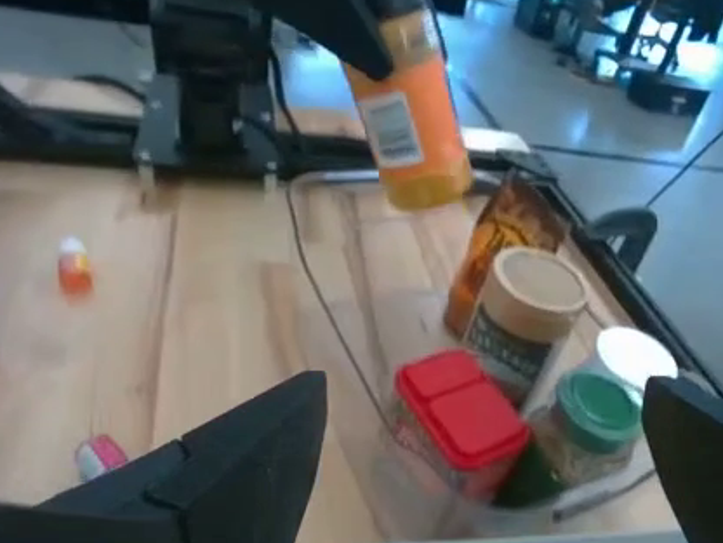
<question>If the green-lidded jar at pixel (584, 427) and the small orange bottle at pixel (75, 274) exchange spots in this image, where does the small orange bottle at pixel (75, 274) sit relative to the green-lidded jar, right or left? Format: JSON</question>
<answer>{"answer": "right"}</answer>
<question>Using a heat-style depth colormap where near is light and far is dark, would the small orange bottle at pixel (75, 274) or the green-lidded jar be the darker patch? Answer the small orange bottle at pixel (75, 274) or the green-lidded jar. Format: JSON</question>
<answer>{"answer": "the small orange bottle"}</answer>
<question>If x-coordinates increased from the right edge toward the left edge, would the green-lidded jar have a lower x-coordinate than the small orange bottle at pixel (75, 274)? Format: JSON</question>
<answer>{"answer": "yes"}</answer>
<question>Reading the photo as a north-up map, which of the small orange bottle at pixel (75, 274) or the green-lidded jar would you reach first when walking in from its northern edge? Format: JSON</question>
<answer>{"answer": "the small orange bottle"}</answer>
